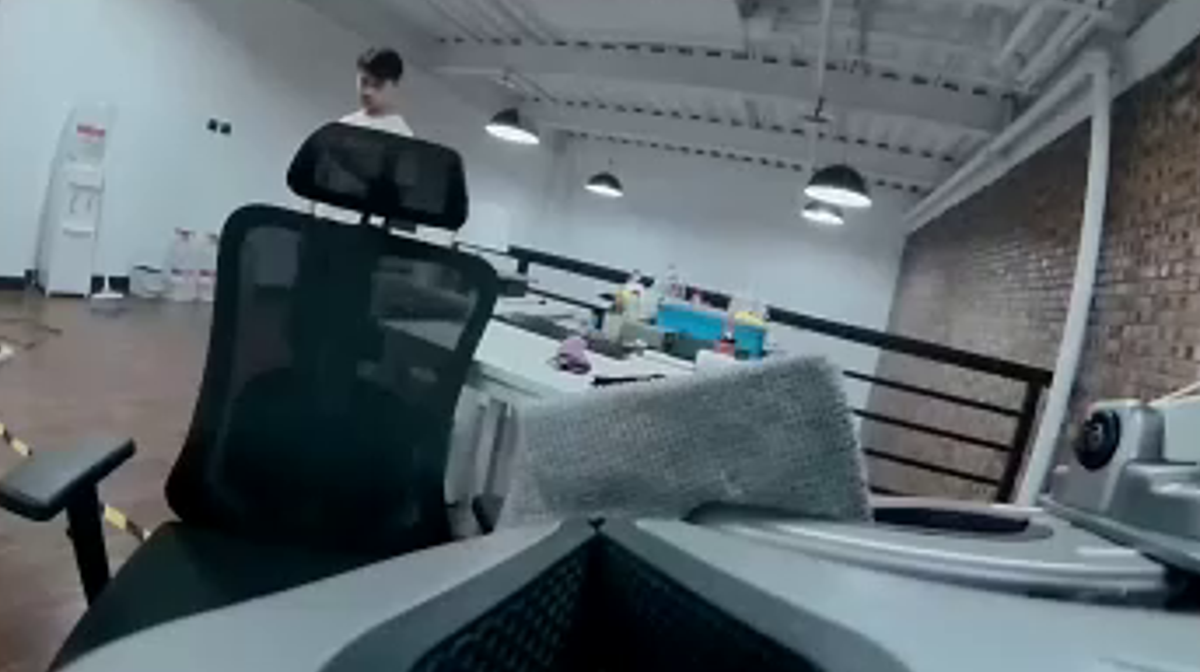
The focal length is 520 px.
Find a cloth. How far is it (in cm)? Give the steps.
Location: (757, 435)
Edges: (519, 439), (855, 439)
Apparent size = 855 - 519 = 336 px
Actual size: about 8.6 cm
Depth = focal length * actual size / apparent size = 520 * 8.6 / 336 = 13.3 cm
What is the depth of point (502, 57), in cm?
491.9
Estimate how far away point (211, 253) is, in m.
3.588
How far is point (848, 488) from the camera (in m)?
0.116
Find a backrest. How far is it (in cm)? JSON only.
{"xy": [344, 337], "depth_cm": 87.8}
